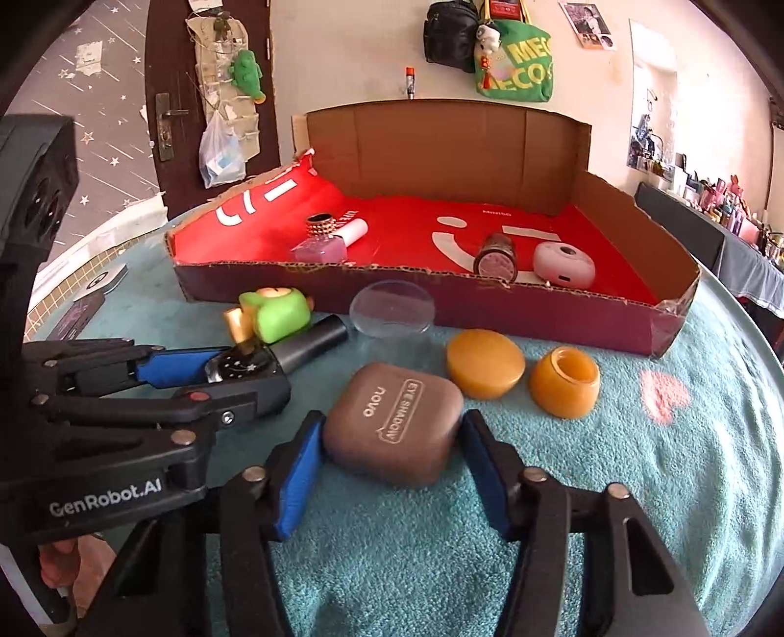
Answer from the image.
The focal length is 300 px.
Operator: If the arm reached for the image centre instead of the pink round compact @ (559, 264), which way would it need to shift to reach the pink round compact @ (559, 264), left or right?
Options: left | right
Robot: right
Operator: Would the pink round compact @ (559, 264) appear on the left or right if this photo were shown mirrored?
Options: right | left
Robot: left
